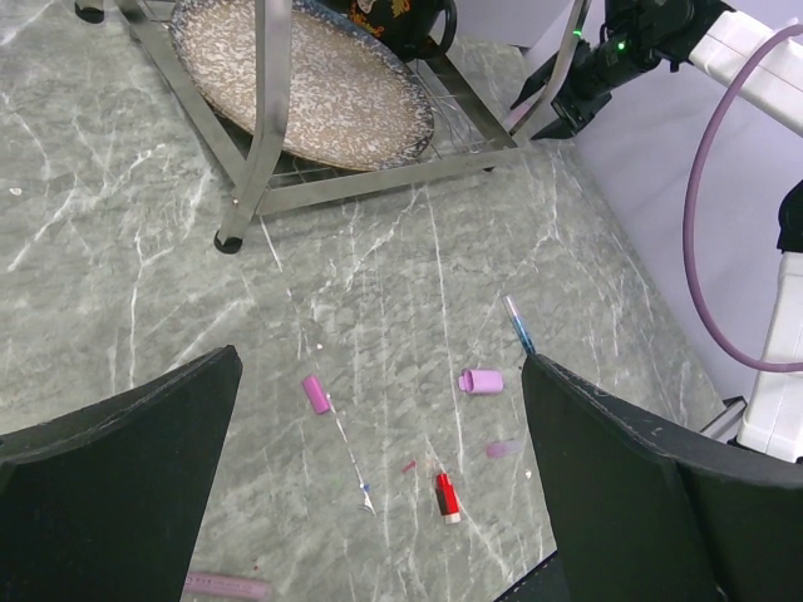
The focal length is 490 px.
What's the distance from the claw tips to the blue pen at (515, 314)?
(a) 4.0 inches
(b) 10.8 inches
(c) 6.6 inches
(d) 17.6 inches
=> d
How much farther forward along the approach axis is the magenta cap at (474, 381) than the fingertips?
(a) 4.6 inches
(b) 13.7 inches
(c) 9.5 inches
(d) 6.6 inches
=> d
